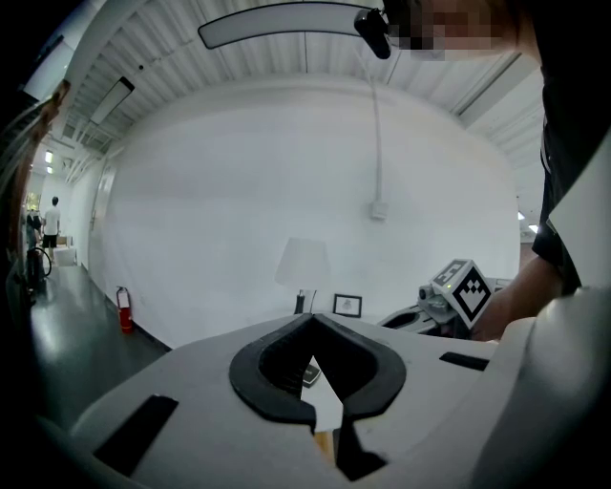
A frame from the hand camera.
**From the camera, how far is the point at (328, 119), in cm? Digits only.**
79.3

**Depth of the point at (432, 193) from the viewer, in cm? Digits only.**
74.1

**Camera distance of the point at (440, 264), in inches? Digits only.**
28.3

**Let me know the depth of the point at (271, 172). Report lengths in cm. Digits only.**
78.9

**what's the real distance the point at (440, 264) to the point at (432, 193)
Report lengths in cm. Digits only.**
45.7

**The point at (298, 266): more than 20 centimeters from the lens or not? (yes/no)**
yes

